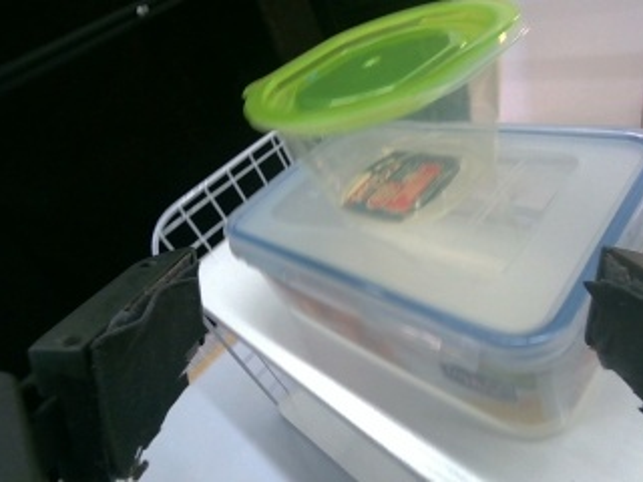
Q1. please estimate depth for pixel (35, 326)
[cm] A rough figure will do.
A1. Around 114 cm.

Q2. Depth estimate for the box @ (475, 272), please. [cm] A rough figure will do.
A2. Around 15 cm.

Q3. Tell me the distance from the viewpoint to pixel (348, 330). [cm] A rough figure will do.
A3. Around 22 cm.

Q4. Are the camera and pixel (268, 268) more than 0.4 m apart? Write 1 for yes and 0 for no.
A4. 0

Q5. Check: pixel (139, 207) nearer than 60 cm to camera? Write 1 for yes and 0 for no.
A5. 0

